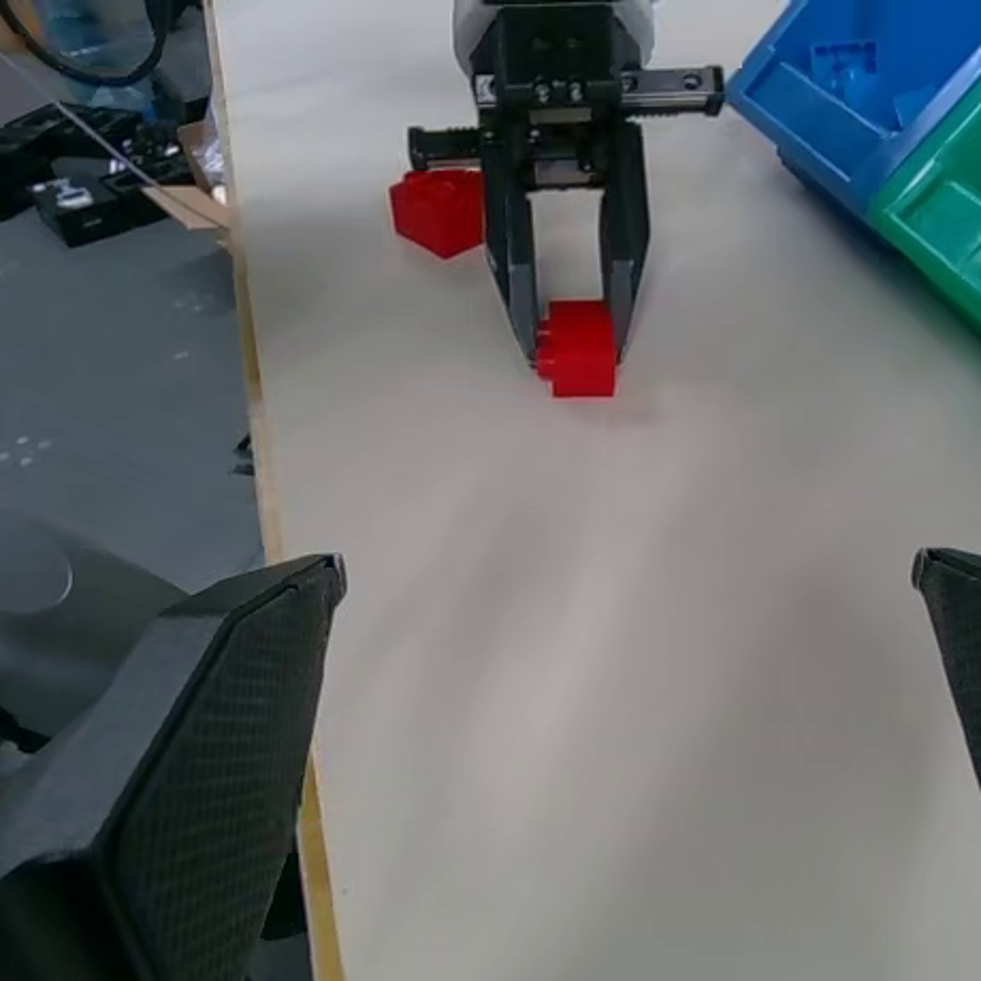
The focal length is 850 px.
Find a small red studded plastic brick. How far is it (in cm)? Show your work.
Pixel: (574, 361)
Edge pixels: (538, 349), (615, 349)
Size in the image = 615 − 538 = 77 px
Actual size ≈ 2.3 cm
Depth = focal length × actual size / size in the image = 850 × 2.3 / 77 = 25.4 cm
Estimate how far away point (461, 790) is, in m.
0.166
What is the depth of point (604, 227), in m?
0.272
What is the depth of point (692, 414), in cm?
25.0
